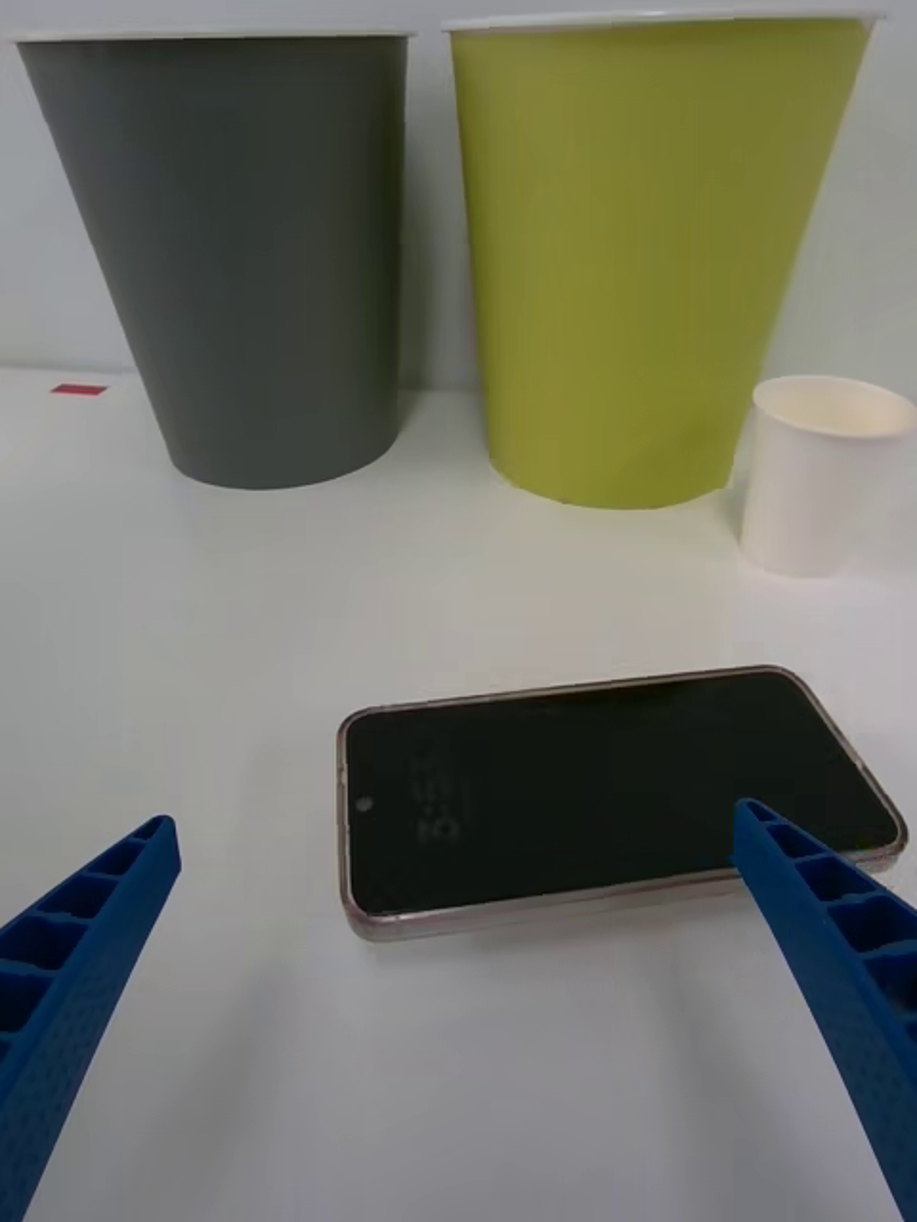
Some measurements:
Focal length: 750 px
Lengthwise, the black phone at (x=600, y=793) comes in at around 0.164 metres.
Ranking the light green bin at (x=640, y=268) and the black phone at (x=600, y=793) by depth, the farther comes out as the light green bin.
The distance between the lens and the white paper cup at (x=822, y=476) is 0.336 metres.
